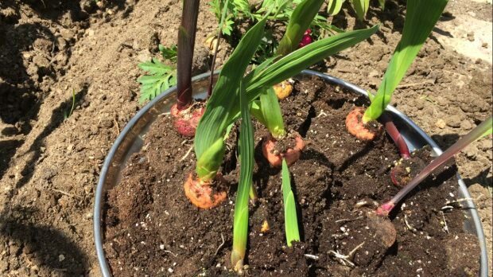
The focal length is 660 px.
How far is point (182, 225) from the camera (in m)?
0.57
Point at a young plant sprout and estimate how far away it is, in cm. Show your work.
Position in the image: (253, 89)
Edges: (184, 186), (372, 27)
Apparent size = √((372 - 184)² + (186 - 27)²) = 246 px
Actual size ≈ 19.2 cm
Distance = focal length × actual size / apparent size = 660 × 19.2 / 246 = 51.5 cm
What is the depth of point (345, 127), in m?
0.63
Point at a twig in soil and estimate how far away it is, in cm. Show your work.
Position in the image: (414, 84)
Edges: (397, 87), (432, 81)
Apparent size = √((432 - 397)² + (87 - 81)²) = 36 px
Actual size ≈ 4.8 cm
Distance = focal length × actual size / apparent size = 660 × 4.8 / 36 = 88.0 cm
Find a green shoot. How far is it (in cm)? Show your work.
Position in the image: (242, 186)
Edges: (238, 271), (244, 92)
Apparent size = √((244 - 238)² + (271 - 92)²) = 179 px
Actual size ≈ 14.1 cm
Distance = focal length × actual size / apparent size = 660 × 14.1 / 179 = 52.0 cm
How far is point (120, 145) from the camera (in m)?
0.63
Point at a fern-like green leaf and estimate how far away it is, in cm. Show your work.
Position in the image: (155, 79)
Edges: (138, 101), (166, 65)
Apparent size = √((166 - 138)² + (101 - 65)²) = 46 px
Actual size ≈ 5.1 cm
Distance = focal length × actual size / apparent size = 660 × 5.1 / 46 = 73.2 cm
